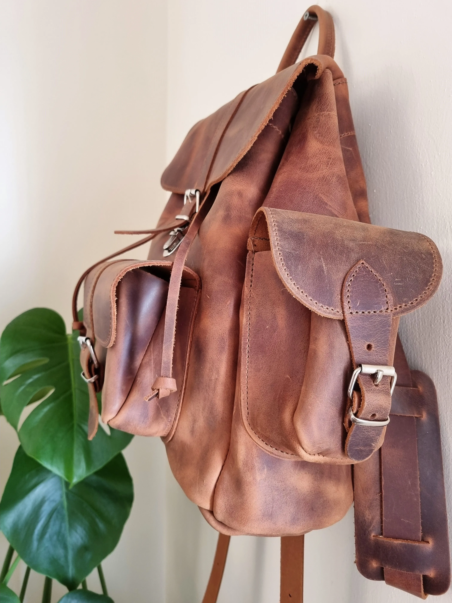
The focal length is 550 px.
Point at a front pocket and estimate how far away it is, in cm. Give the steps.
Position in the image: (325, 330)
Opposite edges: (301, 457), (346, 220)
Span in pixels = √((346 - 301)² + (457 - 220)²) = 241 px
Real span ≈ 16.3 cm
Depth = focal length × real span / span in pixels = 550 × 16.3 / 241 = 37.2 cm
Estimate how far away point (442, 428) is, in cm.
42.5
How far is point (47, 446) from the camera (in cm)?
63.4
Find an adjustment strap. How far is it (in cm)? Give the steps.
Position in the image: (175, 302)
Opposite edges: (158, 396), (209, 195)
Span in pixels = √((209 - 158)² + (396 - 195)²) = 207 px
Real span ≈ 16.6 cm
Depth = focal length × real span / span in pixels = 550 × 16.6 / 207 = 44.1 cm
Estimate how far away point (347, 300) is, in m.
0.369
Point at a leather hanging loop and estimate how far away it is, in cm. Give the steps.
Position in the image: (305, 33)
Opposite edges: (276, 72), (330, 15)
Span in pixels = √((330 - 276)² + (72 - 15)²) = 79 px
Real span ≈ 7.7 cm
Depth = focal length × real span / span in pixels = 550 × 7.7 / 79 = 53.6 cm
